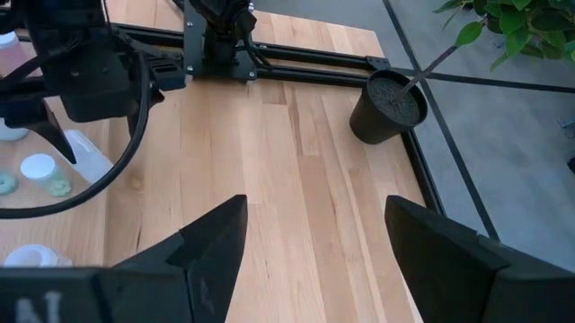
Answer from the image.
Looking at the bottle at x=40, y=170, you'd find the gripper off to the right in this shot.
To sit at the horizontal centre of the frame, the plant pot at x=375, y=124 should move left.
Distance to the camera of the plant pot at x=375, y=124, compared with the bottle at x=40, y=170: farther.
